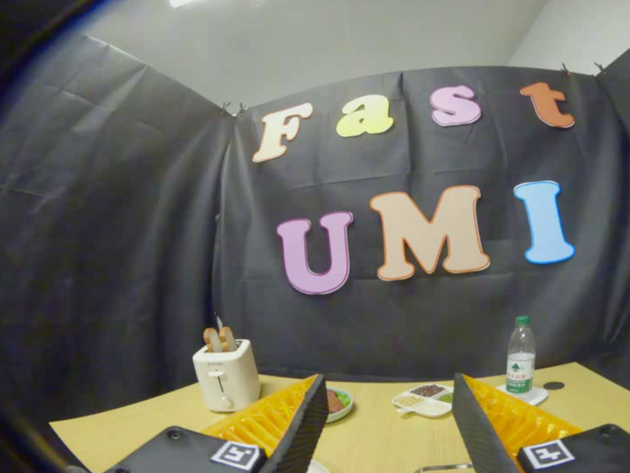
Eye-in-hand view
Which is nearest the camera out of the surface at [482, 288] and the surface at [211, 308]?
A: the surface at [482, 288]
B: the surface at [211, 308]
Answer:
A
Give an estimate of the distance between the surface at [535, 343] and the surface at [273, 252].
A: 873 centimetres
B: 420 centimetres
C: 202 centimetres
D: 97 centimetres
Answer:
D
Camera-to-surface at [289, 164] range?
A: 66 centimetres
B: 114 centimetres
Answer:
B
